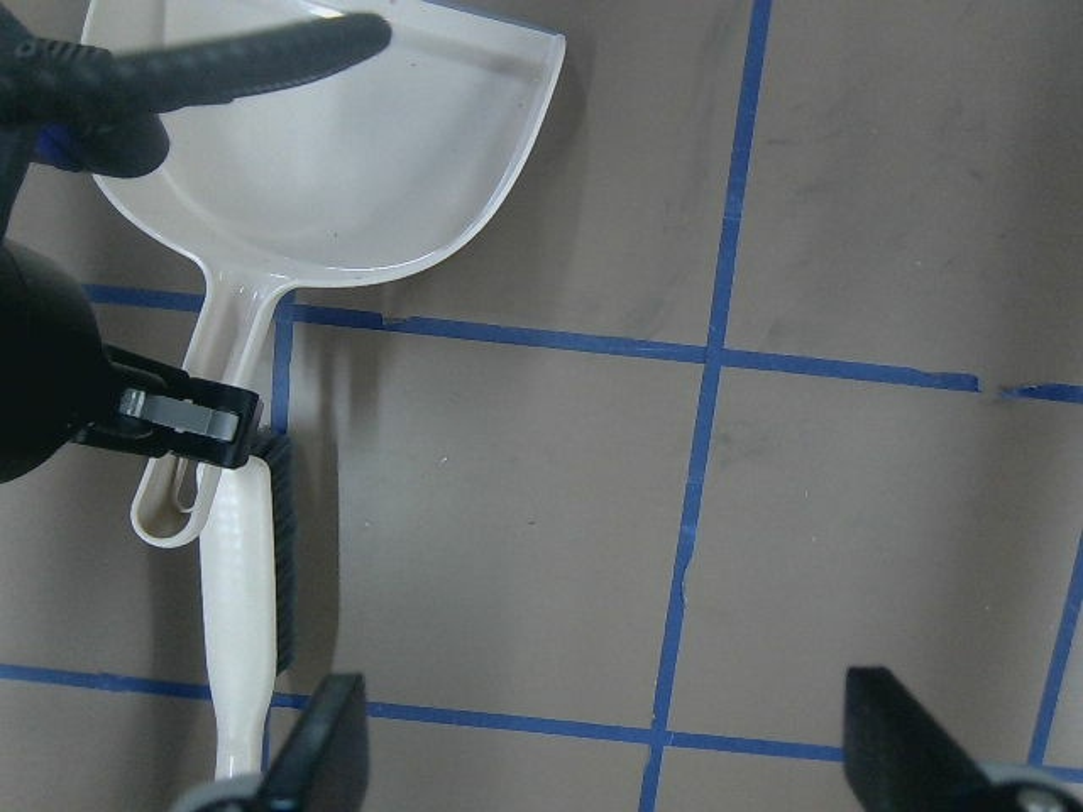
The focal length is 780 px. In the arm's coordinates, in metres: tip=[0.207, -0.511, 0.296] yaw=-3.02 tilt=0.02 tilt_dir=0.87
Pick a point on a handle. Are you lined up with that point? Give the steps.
Handle: pixel (239, 533)
Going straight down, the gripper lands at: (573, 452)
Error right in the picture ≈ -0.176 m
Error up in the picture ≈ -0.031 m
Picture right, in the arm's axes = (cos(yaw), sin(yaw)) = (cos(-3.02), sin(-3.02)) = (-0.993, -0.121)
Picture up, in the arm's axes = (-sin(yaw), cos(yaw)) = (0.121, -0.993)
Move = error right × picture right + error up × picture up = -0.176 × (-0.993, -0.121) + (-0.031) × (0.121, -0.993) = (0.171, 0.052) m
Goal = tip + move = (0.207, -0.511) + (0.171, 0.052) = (0.378, -0.459) m
Length of the move = √(0.171² + 0.052²) = 0.179 m
Lined up (within 0.02 m)? 0.179 ≥ 0.02, so no
